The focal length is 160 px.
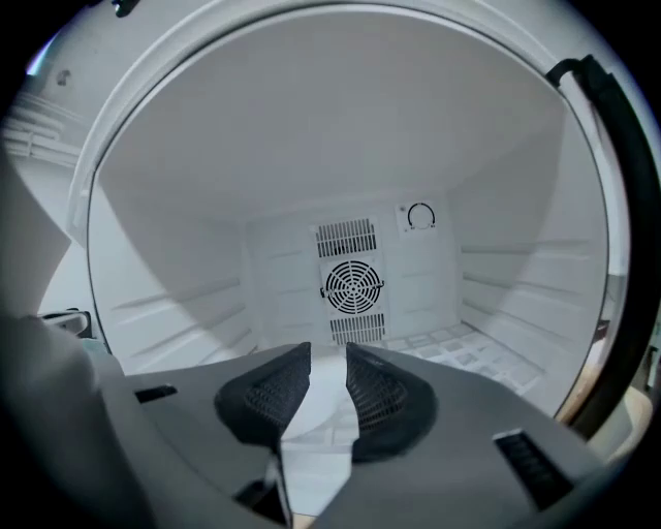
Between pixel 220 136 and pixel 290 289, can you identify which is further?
pixel 290 289

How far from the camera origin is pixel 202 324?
0.146 meters

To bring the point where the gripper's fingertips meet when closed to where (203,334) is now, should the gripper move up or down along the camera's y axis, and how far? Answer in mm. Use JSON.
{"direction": "down", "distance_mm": 26}

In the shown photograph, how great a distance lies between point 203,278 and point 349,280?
0.194 meters

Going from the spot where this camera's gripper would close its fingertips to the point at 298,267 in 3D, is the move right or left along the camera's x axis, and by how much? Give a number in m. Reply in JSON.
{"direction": "left", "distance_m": 0.041}

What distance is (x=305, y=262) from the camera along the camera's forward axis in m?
0.236

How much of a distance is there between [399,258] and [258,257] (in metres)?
0.220

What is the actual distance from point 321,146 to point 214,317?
220mm

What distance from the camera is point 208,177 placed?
0.105 meters

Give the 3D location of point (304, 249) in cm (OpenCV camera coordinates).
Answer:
(-4.0, -2.5, 23.5)

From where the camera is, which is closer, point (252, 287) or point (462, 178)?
point (462, 178)

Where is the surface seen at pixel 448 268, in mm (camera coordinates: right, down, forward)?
(187, 3, 213)

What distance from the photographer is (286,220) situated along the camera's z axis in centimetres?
23.3

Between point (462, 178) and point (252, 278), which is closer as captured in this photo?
point (462, 178)

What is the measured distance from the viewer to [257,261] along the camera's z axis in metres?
0.242

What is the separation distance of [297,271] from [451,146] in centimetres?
24.4

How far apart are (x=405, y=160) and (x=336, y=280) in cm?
17.8

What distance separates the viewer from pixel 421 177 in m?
0.176

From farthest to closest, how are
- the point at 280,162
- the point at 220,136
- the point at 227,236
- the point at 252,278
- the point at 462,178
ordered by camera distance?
1. the point at 252,278
2. the point at 227,236
3. the point at 462,178
4. the point at 280,162
5. the point at 220,136

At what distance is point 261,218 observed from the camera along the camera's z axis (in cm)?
23.4

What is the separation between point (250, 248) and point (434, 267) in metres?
0.296

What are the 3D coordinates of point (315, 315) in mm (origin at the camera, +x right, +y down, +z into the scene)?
(-24, 79, 242)

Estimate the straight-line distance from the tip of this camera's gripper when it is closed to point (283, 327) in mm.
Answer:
167

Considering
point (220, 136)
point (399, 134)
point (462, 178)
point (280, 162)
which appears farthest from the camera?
point (462, 178)

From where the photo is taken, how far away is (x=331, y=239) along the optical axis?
0.230 meters

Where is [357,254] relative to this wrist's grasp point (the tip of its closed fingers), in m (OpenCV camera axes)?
(0.048, -0.070, 0.122)

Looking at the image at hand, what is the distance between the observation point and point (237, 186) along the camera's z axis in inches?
5.37
